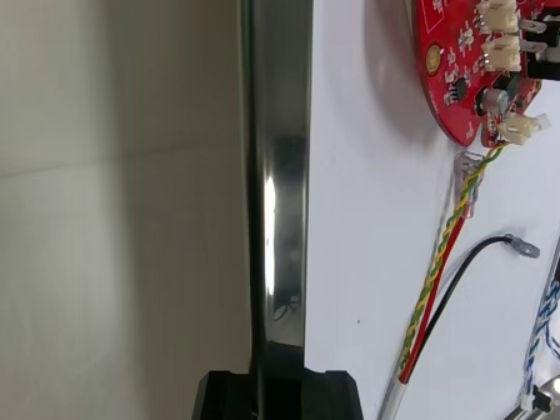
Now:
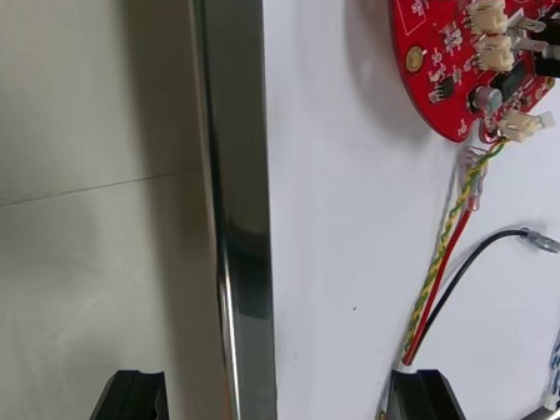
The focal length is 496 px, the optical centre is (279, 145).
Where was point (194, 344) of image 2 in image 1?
[236, 287]
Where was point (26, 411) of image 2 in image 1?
[104, 334]
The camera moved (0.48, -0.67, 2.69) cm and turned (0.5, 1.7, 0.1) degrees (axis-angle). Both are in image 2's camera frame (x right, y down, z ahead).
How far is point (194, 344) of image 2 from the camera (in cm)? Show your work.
Same point in image 1: (236, 287)
Lens distortion: small
With the camera's turn undone = (236, 287) rotated by (-0.5, -1.7, -0.1) degrees = (221, 292)
Shift in y = 292 - 344 = -52 px
Pixels from centre = 292 - 145 = 147 px
Depth = (focal length * move down - pixels from centre * move ahead) / shift = (496 * (-0.67) - 147 * 2.69) / (-52) = (-332.32 - 395.43) / (-52) = -727.75 / (-52) = 14.0 cm
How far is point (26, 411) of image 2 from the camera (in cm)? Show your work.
Same point in image 1: (104, 334)
Lens distortion: small
With the camera's turn undone = (104, 334) rotated by (-0.5, -1.7, -0.1) degrees = (87, 341)
Shift in y = 341 - 411 = -70 px
Pixels from centre = 341 - 145 = 196 px
Depth = (focal length * move down - pixels from centre * move ahead) / shift = (496 * (-0.67) - 196 * 2.69) / (-70) = (-332.32 - 527.24) / (-70) = -859.56 / (-70) = 12.3 cm
